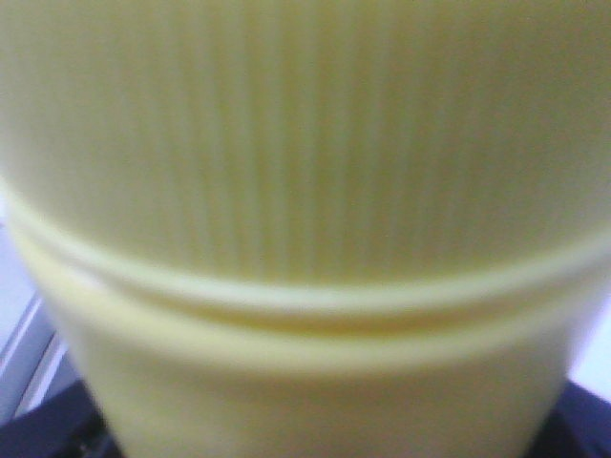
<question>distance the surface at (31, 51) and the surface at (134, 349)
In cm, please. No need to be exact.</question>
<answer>The distance is about 5 centimeters.</answer>
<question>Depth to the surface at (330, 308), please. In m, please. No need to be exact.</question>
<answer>It's roughly 0.08 meters from the lens.</answer>
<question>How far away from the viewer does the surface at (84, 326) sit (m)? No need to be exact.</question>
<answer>I'd estimate 0.09 meters.</answer>
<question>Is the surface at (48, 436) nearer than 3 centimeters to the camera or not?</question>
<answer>nope</answer>
